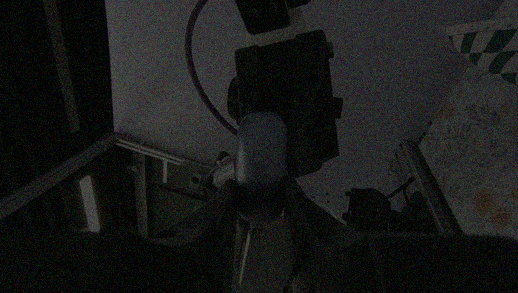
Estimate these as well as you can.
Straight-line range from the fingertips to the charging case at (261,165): 0.019 m.
